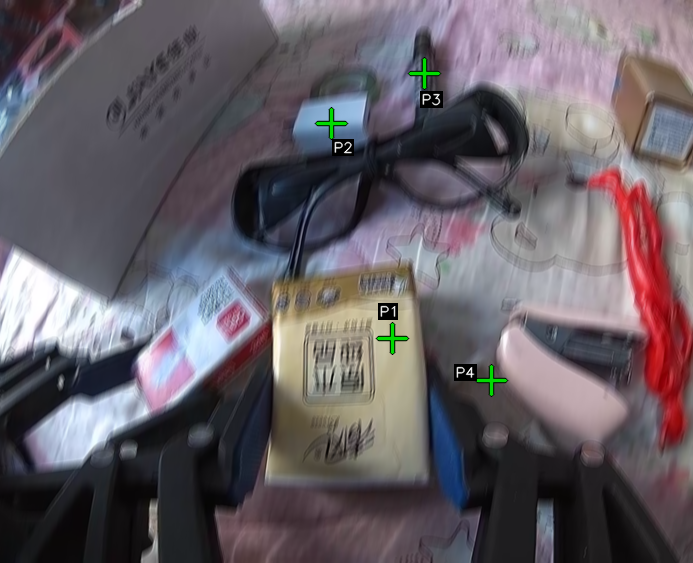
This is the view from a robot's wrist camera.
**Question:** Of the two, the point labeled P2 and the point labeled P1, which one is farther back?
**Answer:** the point labeled P2

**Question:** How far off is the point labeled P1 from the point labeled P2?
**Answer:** 5.1 inches

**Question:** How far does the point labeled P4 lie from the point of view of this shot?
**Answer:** 4.6 inches

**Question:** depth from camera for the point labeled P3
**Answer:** 7.4 inches

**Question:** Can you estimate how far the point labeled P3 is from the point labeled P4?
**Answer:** 7.3 inches

